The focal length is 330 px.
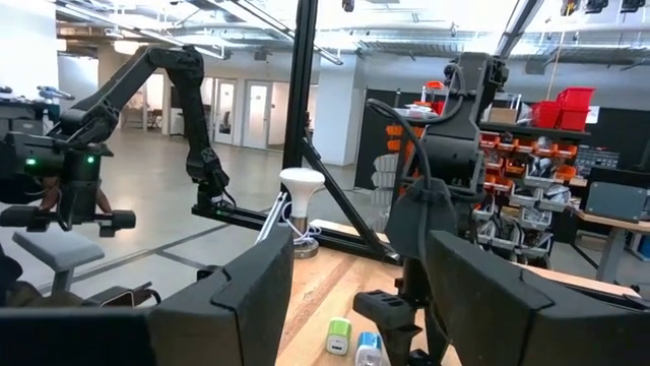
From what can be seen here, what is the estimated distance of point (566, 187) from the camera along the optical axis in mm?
1917

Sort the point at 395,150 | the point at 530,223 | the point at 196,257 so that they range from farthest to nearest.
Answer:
1. the point at 395,150
2. the point at 196,257
3. the point at 530,223

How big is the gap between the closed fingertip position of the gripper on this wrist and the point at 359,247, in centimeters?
61.6

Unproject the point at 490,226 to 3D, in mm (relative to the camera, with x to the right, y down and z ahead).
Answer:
(1054, 265, 2108)

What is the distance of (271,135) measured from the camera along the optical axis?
17.562 ft

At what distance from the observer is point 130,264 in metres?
2.239

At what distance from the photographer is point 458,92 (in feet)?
1.364

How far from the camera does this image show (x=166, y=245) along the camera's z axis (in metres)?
2.613

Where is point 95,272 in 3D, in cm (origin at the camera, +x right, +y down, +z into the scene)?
(-148.0, 56.4, 208.7)

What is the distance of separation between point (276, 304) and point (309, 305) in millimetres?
446

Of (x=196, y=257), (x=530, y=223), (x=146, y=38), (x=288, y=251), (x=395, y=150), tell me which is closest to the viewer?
(x=288, y=251)

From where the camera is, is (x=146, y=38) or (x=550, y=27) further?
(x=146, y=38)

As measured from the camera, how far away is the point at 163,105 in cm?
506.4

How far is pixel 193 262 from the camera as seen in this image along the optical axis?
2.380 m

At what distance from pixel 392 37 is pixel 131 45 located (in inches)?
156.33

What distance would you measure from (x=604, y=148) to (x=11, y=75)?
720.9 cm

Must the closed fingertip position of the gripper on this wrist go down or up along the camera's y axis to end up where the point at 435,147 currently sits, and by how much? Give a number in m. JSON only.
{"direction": "up", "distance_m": 0.059}

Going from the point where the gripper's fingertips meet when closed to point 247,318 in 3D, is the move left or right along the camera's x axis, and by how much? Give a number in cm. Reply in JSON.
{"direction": "left", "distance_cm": 2.6}

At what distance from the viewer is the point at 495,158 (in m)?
2.078

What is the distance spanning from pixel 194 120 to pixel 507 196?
6.364ft

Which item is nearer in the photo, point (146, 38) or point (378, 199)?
point (378, 199)

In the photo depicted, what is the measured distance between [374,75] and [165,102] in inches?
131.13

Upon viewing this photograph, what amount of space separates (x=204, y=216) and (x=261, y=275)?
33.20 inches

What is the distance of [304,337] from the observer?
42.8 cm

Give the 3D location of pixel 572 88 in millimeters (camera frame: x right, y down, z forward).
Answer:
(1411, -552, 1866)

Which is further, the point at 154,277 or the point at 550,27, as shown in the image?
the point at 550,27

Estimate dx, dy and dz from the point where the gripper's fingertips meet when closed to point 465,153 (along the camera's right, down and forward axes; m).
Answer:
(0.137, -0.053, 0.239)
